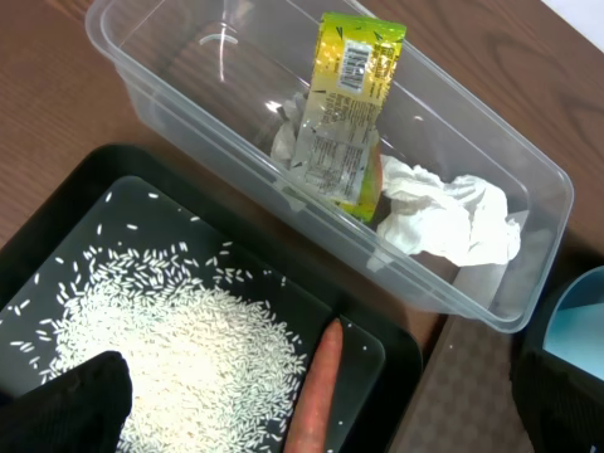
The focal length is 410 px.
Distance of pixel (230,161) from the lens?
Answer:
27.3 centimetres
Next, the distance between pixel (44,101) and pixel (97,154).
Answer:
7.4 centimetres
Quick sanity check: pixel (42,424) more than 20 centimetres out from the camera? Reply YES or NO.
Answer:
NO
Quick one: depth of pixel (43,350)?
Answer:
26.6 centimetres
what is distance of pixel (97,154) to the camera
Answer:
26.7 centimetres
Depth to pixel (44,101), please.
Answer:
29.7 centimetres
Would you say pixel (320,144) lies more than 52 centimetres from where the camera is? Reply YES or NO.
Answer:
NO
